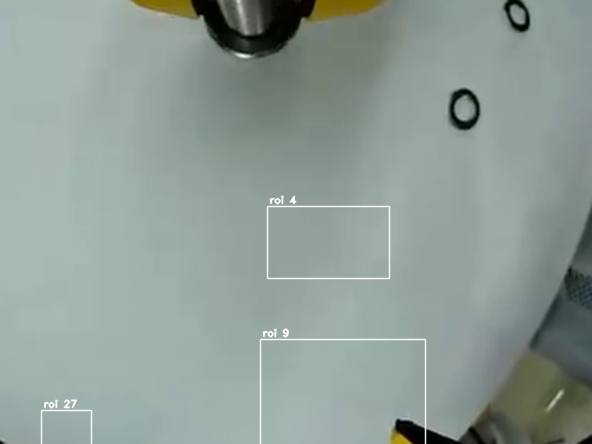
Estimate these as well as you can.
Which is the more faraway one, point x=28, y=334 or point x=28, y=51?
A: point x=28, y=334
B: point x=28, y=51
A

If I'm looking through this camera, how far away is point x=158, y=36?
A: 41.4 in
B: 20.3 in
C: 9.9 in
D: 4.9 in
D

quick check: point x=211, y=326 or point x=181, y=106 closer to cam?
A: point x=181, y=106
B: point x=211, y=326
A

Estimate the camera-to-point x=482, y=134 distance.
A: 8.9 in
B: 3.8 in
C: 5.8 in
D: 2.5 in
C

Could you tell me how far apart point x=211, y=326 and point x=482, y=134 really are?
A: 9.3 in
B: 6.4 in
B

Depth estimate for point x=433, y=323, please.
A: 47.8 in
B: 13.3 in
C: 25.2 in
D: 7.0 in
D

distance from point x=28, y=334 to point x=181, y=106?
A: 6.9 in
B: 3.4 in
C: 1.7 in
A

